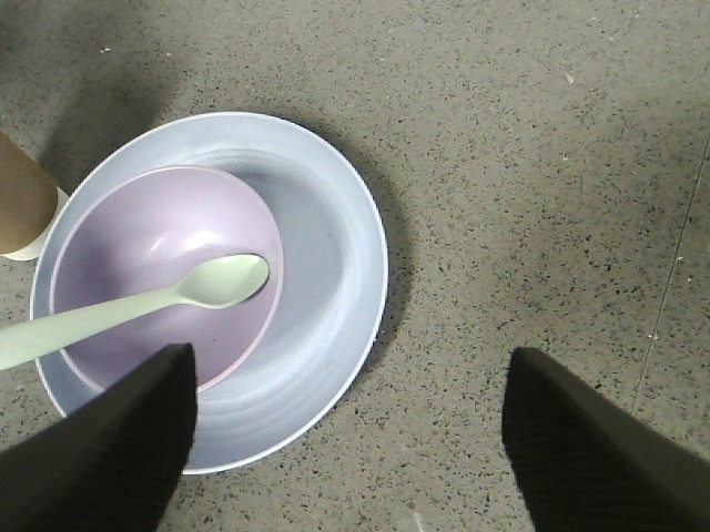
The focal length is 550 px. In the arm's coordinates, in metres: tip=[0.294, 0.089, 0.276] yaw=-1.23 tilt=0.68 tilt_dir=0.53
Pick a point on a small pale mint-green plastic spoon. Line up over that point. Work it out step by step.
Small pale mint-green plastic spoon: at (217, 283)
Going straight down, the gripper lands at: (403, 400)
Error right in the picture ≈ -0.110 m
Error up in the picture ≈ 0.068 m
Picture right, in the arm's axes = (cos(yaw), sin(yaw)) = (cos(-1.23), sin(-1.23)) = (0.334, -0.942)
Picture up, in the arm's axes = (-sin(yaw), cos(yaw)) = (0.942, 0.334)
Move = error right × picture right + error up × picture up = -0.110 × (0.334, -0.942) + 0.068 × (0.942, 0.334) = (0.027, 0.126) m
Goal = tip + move = (0.294, 0.089) + (0.027, 0.126) = (0.321, 0.215) m
Distance to move = √(0.027² + 0.126²) = 0.129 m
Lined up before moving (within 0.02 m)? 0.129 ≥ 0.02, so no
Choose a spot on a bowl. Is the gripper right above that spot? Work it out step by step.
Bowl: at (171, 218)
Going straight down, the gripper lands at: (403, 400)
Error right in the picture ≈ -0.146 m
Error up in the picture ≈ 0.111 m
Picture right, in the arm's axes = (cos(yaw), sin(yaw)) = (cos(-1.23), sin(-1.23)) = (0.334, -0.942)
Picture up, in the arm's axes = (-sin(yaw), cos(yaw)) = (0.942, 0.334)
Move = error right × picture right + error up × picture up = -0.146 × (0.334, -0.942) + 0.111 × (0.942, 0.334) = (0.056, 0.175) m
Goal = tip + move = (0.294, 0.089) + (0.056, 0.175) = (0.350, 0.264) m
Distance to move = √(0.056² + 0.175²) = 0.184 m
Lined up (within 0.02 m)? 0.184 ≥ 0.02, so no
